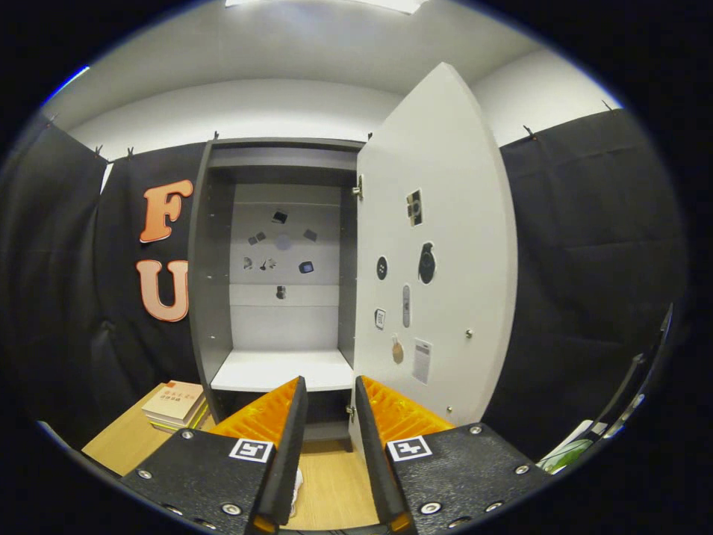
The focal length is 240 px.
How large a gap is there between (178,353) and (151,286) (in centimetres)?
25.7

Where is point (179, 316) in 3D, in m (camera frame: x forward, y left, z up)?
(0.588, 0.534, -0.167)

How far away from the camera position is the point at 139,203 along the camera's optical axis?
54.5 cm

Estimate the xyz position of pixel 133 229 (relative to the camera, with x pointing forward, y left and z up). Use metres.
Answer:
(0.539, 0.718, 0.158)

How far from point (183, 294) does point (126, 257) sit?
0.27 meters

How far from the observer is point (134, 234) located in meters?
0.54

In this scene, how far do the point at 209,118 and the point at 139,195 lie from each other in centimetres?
43.9

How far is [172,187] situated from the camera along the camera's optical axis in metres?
0.59

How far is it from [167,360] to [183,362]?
6.0 centimetres

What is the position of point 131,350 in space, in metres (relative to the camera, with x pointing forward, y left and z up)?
(0.505, 0.746, -0.314)

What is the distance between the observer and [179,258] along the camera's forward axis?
0.60 meters

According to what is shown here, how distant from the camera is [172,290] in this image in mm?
585

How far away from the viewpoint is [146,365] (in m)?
0.52

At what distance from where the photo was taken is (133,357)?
19.83 inches

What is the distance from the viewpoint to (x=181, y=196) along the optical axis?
0.60m

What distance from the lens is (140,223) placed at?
1.802ft
